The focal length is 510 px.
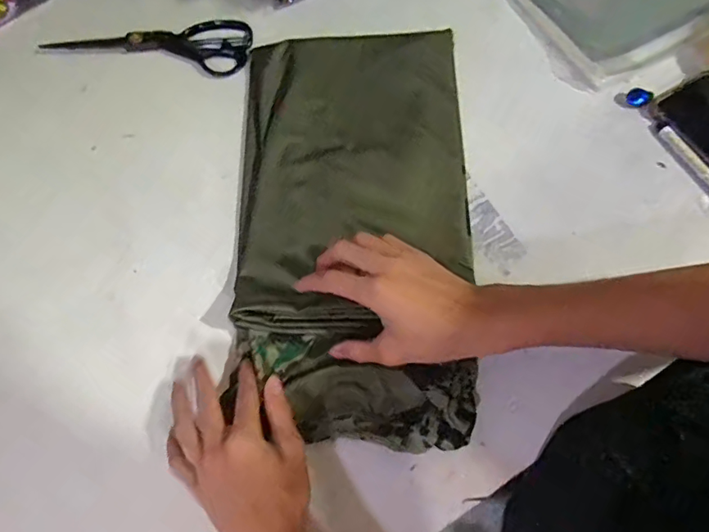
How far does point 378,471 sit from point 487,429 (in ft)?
0.32

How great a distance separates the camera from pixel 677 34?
1.748 ft

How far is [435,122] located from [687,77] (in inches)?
10.40

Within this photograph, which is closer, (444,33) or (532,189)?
(532,189)

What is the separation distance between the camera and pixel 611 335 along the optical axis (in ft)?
1.20

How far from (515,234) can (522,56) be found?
214 mm

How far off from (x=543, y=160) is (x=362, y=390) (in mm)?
293

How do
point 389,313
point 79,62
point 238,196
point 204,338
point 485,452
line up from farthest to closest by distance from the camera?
point 79,62
point 238,196
point 204,338
point 485,452
point 389,313

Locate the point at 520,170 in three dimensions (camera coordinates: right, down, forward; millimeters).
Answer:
(167, -96, 510)

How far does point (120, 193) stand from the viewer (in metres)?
0.53

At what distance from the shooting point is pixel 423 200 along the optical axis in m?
0.47

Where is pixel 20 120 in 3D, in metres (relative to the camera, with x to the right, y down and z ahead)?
(-0.367, -0.159, 0.554)

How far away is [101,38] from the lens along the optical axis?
59.9 centimetres

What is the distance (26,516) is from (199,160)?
14.41 inches

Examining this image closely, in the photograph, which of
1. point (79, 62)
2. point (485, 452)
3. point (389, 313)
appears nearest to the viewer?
point (389, 313)

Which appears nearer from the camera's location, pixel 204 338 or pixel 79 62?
pixel 204 338

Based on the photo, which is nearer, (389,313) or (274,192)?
(389,313)

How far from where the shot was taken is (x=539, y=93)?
539 mm

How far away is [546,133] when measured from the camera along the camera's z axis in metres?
0.52

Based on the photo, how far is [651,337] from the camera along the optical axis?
35.9cm

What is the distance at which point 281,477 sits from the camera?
0.36 meters

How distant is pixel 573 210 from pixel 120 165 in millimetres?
468

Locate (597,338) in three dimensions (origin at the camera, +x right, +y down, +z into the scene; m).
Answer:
(0.177, 0.053, 0.369)
